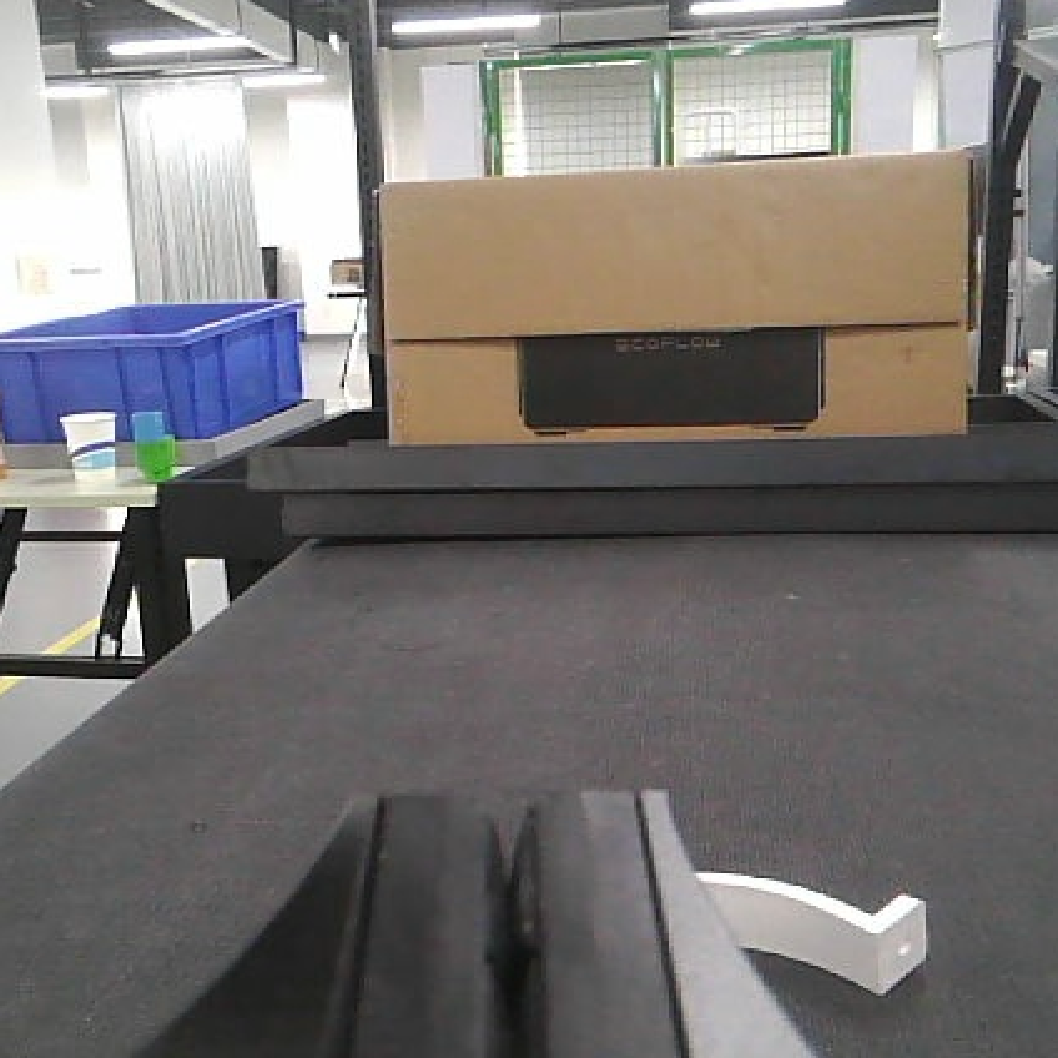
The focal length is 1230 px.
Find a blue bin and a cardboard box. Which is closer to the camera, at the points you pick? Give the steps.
Blue bin: pixel (218, 365), depth: about 158.8 cm
Cardboard box: pixel (744, 298), depth: about 102.3 cm
Comparison: 102.3 < 158.8
Closer: cardboard box
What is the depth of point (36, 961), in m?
0.454
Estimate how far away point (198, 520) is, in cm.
137.3
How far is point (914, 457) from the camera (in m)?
1.011
